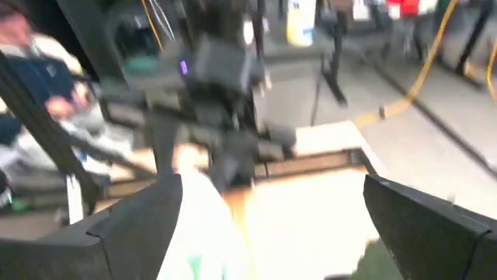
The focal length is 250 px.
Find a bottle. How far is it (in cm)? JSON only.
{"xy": [300, 15], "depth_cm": 98.5}
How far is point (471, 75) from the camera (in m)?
2.651
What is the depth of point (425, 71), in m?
2.844
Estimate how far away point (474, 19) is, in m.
2.763
